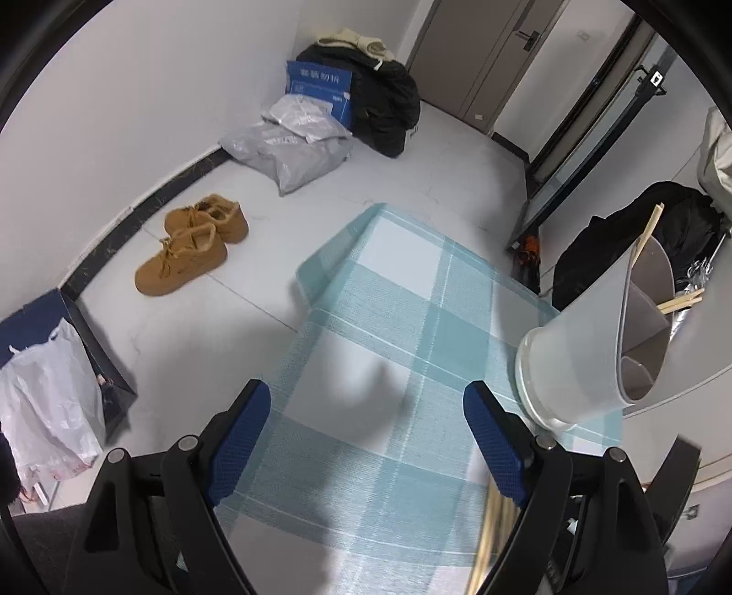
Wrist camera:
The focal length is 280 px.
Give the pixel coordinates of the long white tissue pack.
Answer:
Can't see any long white tissue pack
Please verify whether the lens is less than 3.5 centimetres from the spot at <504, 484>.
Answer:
Nope
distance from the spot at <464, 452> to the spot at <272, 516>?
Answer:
Approximately 14.7 centimetres
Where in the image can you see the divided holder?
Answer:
<594, 338>
